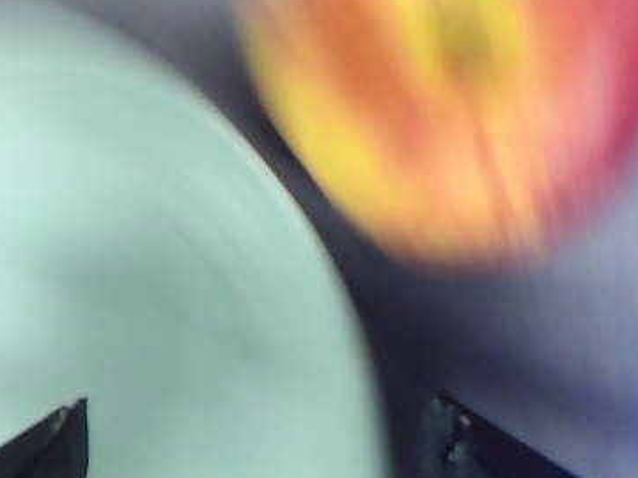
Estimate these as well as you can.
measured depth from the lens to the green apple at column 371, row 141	No green apple in this image.
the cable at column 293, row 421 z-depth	Can't see any cable.
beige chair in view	NO.
